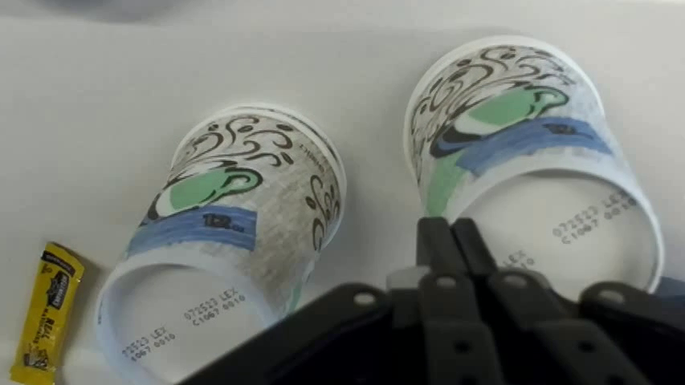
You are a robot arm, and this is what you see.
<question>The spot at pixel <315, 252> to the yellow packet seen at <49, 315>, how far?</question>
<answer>I get 197 mm.</answer>
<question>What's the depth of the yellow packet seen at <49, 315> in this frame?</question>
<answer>353 mm from the camera.</answer>
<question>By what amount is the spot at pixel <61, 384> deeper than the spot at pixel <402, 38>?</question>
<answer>115 mm farther.</answer>
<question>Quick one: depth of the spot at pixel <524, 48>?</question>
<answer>The spot at pixel <524, 48> sits about 254 mm away.</answer>
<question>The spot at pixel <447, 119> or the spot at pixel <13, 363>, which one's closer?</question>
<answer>The spot at pixel <447, 119> sits closer.</answer>
